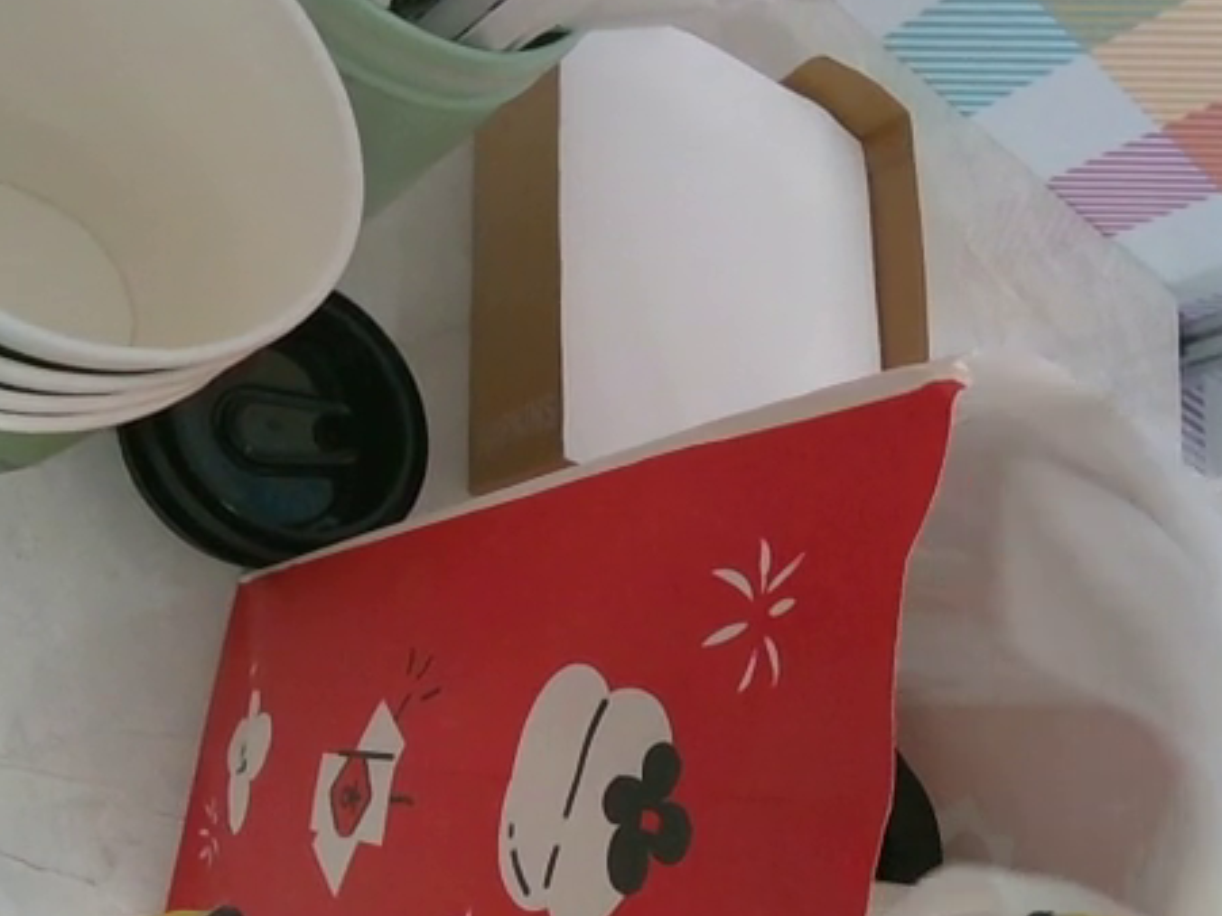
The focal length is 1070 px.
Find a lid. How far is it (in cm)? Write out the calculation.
Position in the image: (296, 456)
Edge pixels: (173, 529), (409, 380)
Span in pixels = √((409 - 173)² + (529 - 380)²) = 279 px
Actual span ≈ 8.6 cm
Depth = focal length × actual span / span in pixels = 1070 × 8.6 / 279 = 33.0 cm
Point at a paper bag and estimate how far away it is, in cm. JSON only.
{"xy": [548, 768], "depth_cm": 17.4}
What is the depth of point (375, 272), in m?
0.375
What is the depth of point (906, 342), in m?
0.499
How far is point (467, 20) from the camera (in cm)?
21.8
